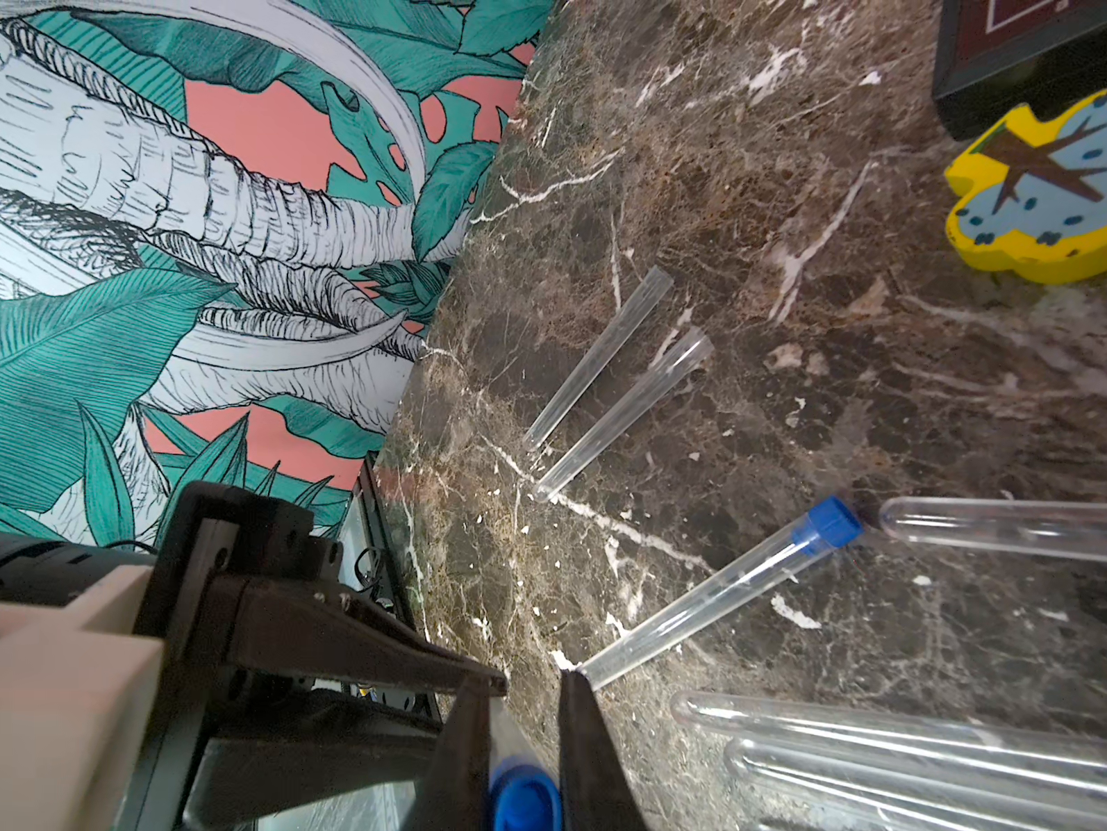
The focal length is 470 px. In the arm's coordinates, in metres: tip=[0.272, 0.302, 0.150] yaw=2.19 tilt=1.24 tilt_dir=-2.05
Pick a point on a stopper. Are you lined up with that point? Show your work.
Stopper: at (524, 801)
Going straight down, the gripper lands at: (520, 695)
Error right in the image ≈ 0.006 m
Error up in the image ≈ -0.015 m
Image right, in the arm's axes = (cos(yaw), sin(yaw)) = (cos(2.19), sin(2.19)) = (-0.580, 0.814)
Image up, in the arm's axes = (-sin(yaw), cos(yaw)) = (-0.814, -0.580)
Move = error right × image right + error up × image up = 0.006 × (-0.580, 0.814) + (-0.015) × (-0.814, -0.580) = (0.009, 0.014) m
New position = tip + move = (0.272, 0.302) + (0.009, 0.014) = (0.281, 0.316) m
Distance to move = √(0.009² + 0.014²) = 0.017 m
Lined up (within 0.02 m)? 0.017 < 0.02, so yes
